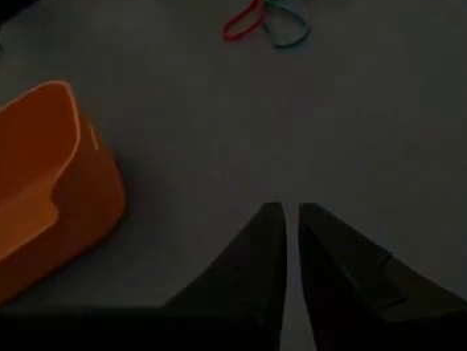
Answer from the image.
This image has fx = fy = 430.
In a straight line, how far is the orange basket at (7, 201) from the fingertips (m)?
0.270 meters

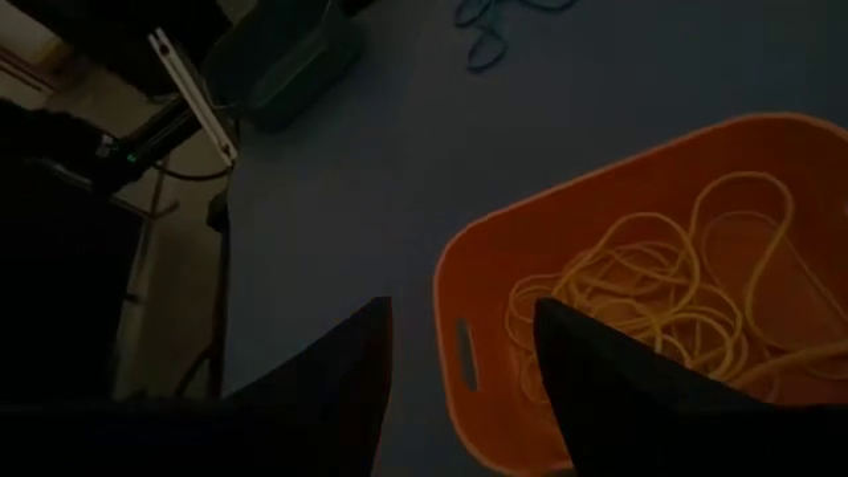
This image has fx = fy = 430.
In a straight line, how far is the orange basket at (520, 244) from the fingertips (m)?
0.101 meters

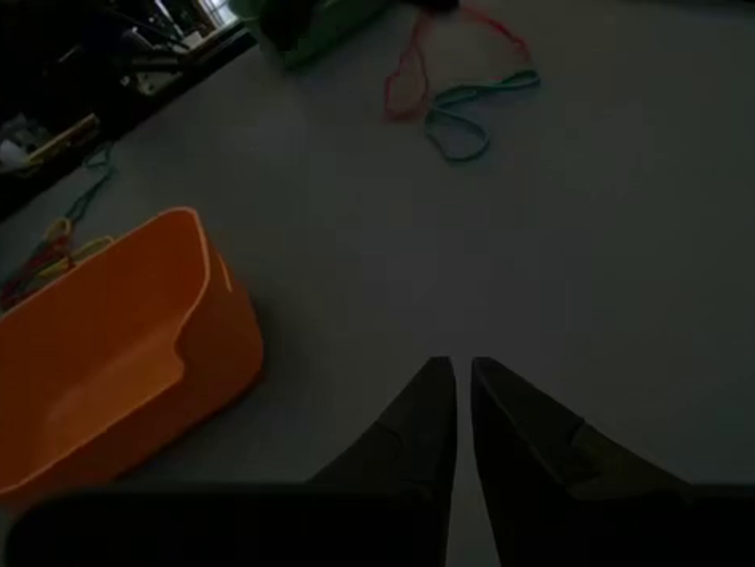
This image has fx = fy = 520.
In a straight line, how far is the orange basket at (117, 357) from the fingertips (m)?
0.270 meters

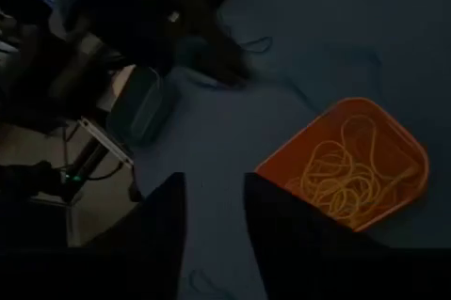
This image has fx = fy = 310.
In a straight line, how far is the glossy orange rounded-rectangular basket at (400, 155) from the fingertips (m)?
0.259 meters

